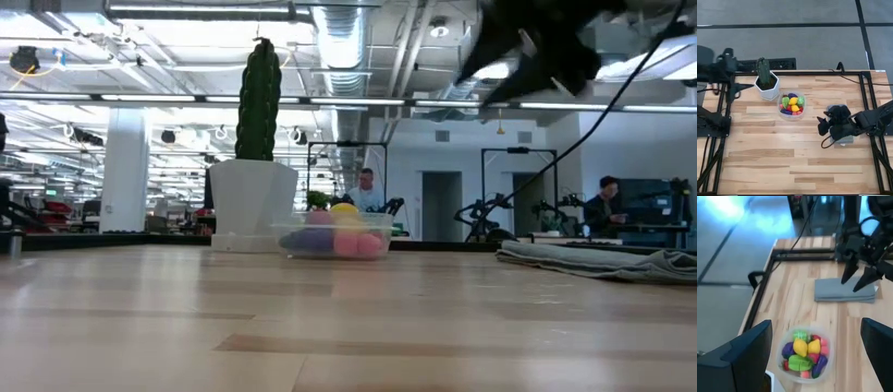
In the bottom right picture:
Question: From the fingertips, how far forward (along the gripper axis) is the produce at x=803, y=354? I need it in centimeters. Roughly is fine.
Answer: 34 centimeters.

